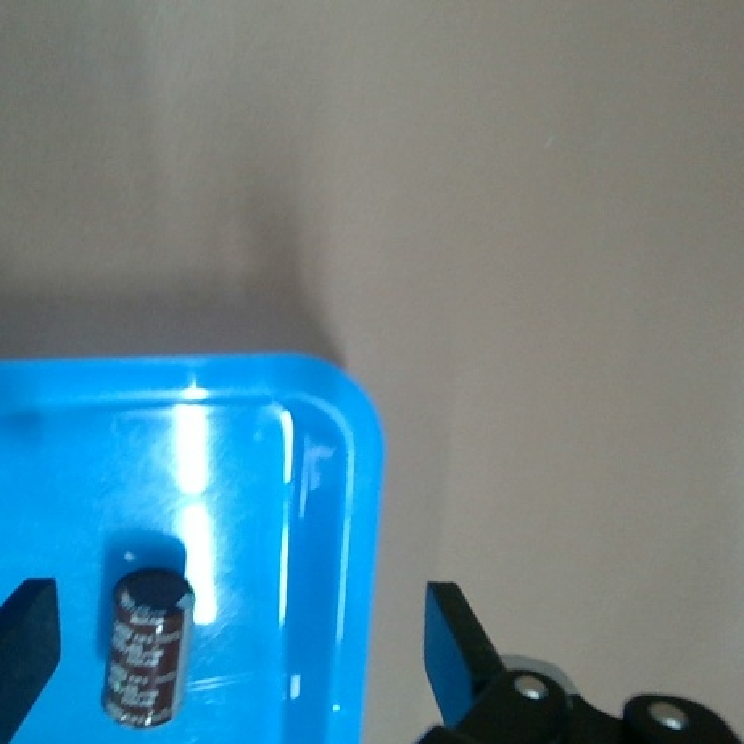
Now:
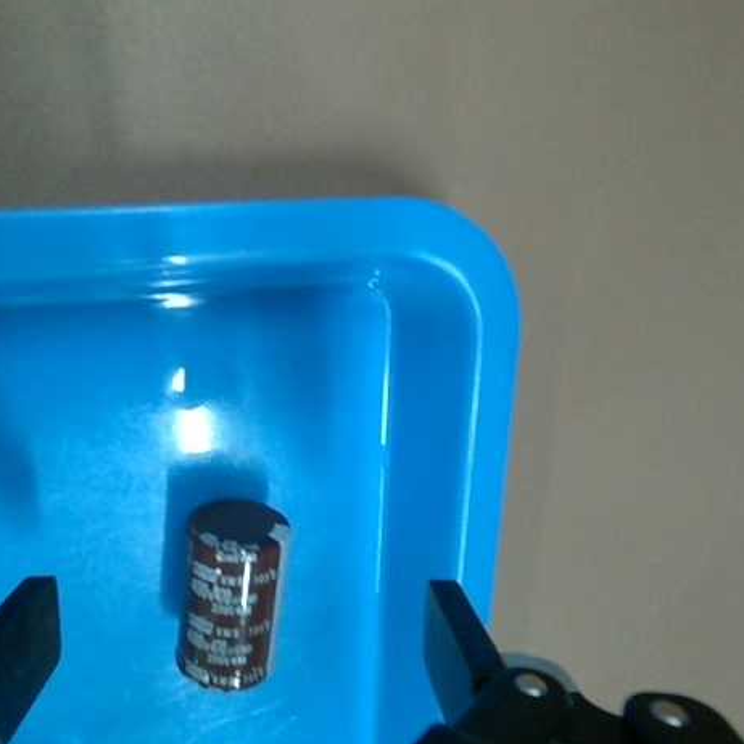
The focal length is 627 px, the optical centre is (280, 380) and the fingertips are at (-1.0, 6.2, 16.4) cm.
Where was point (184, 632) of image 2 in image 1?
[106, 676]
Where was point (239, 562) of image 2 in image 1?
[149, 624]
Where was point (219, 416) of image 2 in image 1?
[147, 503]
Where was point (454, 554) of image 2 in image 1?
[333, 632]
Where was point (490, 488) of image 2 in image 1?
[361, 581]
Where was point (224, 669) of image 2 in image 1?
[136, 709]
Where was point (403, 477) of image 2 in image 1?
[298, 560]
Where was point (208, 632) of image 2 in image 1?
[123, 678]
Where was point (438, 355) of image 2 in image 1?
[325, 470]
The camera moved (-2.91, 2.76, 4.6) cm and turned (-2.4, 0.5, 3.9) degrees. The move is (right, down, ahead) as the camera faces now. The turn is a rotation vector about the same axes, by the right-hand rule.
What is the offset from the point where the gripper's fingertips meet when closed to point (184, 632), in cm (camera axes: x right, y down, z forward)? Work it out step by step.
In image 1: (106, 676)
Lens distortion: small
Corrected for the turn = (106, 676) rotated by (2.4, -0.5, -3.9) degrees = (123, 656)
Shift in x = 123 - 184 = -61 px
Pixels from centre = 123 - 280 = -157 px
Depth = (focal length * move right - pixels from centre * move ahead) / shift = (627 * (-2.91) - (-157) * 4.6) / (-61) = (-1824.57 - (-722.2)) / (-61) = -1102.37 / (-61) = 18.1 cm
Right of the camera = (x - centre x) * depth / focal length = (184 - 280) * 18.1 / 627 = -2.8 cm
Down from the camera = (y - centre y) * depth / focal length = (632 - 380) * 18.1 / 627 = 7.3 cm
Offset = (right, down, depth) - fingertips = (-2.8, 7.3, 18.1) - (-1.0, 6.2, 16.4) = (-1.8, 1.1, 1.7) cm
Between the fingers? maybe
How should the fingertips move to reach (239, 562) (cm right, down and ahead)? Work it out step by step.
In image 1: (149, 624)
Lens distortion: small
Corrected for the turn = (149, 624) rotated by (2.4, -0.5, -3.9) degrees = (161, 603)
Shift in x = 161 - 239 = -78 px
Pixels from centre = 161 - 280 = -119 px
Depth = (focal length * move right - pixels from centre * move ahead) / shift = (627 * (-2.91) - (-119) * 4.6) / (-78) = (-1824.57 - (-547.4)) / (-78) = -1277.17 / (-78) = 16.4 cm
Right of the camera = (x - centre x) * depth / focal length = (239 - 280) * 16.4 / 627 = -1.1 cm
Down from the camera = (y - centre y) * depth / focal length = (562 - 380) * 16.4 / 627 = 4.8 cm
Offset = (right, down, depth) - fingertips = (-1.1, 4.8, 16.4) - (-1.0, 6.2, 16.4) = (-0.1, -1.4, 0.0) cm
Between the fingers? maybe
